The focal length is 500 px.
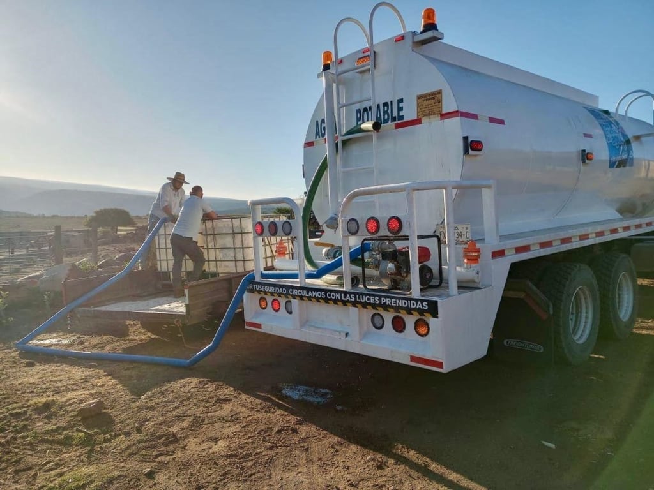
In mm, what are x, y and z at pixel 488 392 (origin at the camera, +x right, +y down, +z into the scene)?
(1460, 1328, 4469)

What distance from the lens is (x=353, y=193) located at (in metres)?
3.61

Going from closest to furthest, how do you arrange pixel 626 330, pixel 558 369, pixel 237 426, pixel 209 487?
1. pixel 209 487
2. pixel 237 426
3. pixel 558 369
4. pixel 626 330

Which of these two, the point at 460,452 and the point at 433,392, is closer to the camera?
the point at 460,452

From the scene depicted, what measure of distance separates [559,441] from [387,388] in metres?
1.55

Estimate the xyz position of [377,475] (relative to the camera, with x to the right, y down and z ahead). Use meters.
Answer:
(0.32, 1.45, 3.13)

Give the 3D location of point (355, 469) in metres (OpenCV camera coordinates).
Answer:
(0.18, 1.46, 3.21)

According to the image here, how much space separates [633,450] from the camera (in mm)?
3312

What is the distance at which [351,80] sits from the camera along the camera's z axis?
501 cm

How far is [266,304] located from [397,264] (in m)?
1.47

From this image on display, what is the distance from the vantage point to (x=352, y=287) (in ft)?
13.0

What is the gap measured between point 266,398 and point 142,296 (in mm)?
3427

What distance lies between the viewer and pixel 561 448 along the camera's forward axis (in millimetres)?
3400

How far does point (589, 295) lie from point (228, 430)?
385 cm

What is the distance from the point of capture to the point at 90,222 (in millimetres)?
32750

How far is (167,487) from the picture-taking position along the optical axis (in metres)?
3.07

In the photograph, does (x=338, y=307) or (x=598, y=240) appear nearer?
(x=338, y=307)

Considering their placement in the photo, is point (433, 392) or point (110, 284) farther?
point (110, 284)

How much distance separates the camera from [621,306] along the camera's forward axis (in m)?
6.12

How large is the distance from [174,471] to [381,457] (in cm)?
138

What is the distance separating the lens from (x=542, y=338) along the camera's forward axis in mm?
4332

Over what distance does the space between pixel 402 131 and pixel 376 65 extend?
29.2 inches

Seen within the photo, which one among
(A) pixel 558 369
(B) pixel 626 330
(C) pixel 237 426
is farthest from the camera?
(B) pixel 626 330
